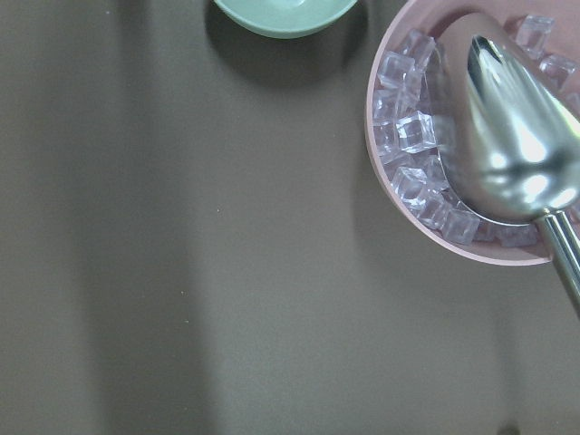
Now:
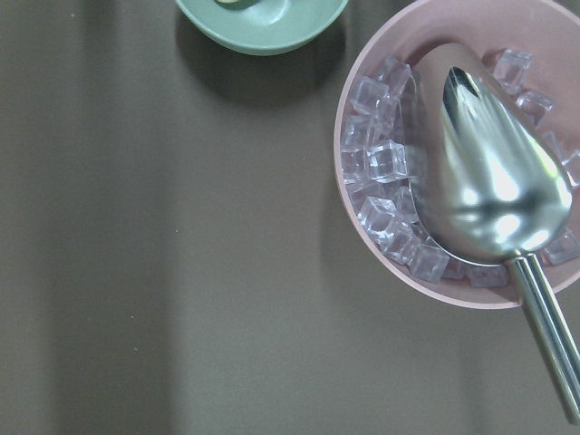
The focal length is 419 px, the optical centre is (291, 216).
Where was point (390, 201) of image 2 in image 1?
[420, 170]
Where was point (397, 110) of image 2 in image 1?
[422, 82]
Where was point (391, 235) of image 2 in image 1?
[422, 202]
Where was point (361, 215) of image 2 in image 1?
[393, 184]
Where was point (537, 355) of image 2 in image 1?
[568, 312]
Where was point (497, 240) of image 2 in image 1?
[526, 200]
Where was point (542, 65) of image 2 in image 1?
[563, 29]
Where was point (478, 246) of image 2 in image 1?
[507, 207]
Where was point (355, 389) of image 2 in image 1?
[393, 350]
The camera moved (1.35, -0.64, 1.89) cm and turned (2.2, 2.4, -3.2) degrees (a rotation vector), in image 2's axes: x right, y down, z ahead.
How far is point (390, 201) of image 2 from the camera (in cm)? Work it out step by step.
In image 1: (420, 170)
Lens distortion: small
Corrected for the turn = (420, 170) rotated by (-2.2, -2.4, 3.2) degrees = (403, 193)
Shift in x = 403 - 390 = 13 px
Pixels from centre = 403 - 291 = 112 px
Depth = (focal length * move right - pixels from centre * move ahead) / shift = (419 * 1.35 - 112 * 1.89) / 13 = (565.65 - 211.68) / 13 = 353.97 / 13 = 27.2 cm
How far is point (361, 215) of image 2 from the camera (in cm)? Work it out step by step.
In image 1: (393, 184)
Lens distortion: small
Corrected for the turn = (393, 184) rotated by (-2.2, -2.4, 3.2) degrees = (376, 206)
Shift in x = 376 - 361 = 15 px
Pixels from centre = 376 - 291 = 85 px
Depth = (focal length * move right - pixels from centre * move ahead) / shift = (419 * 1.35 - 85 * 1.89) / 15 = (565.65 - 160.65) / 15 = 405 / 15 = 27.0 cm
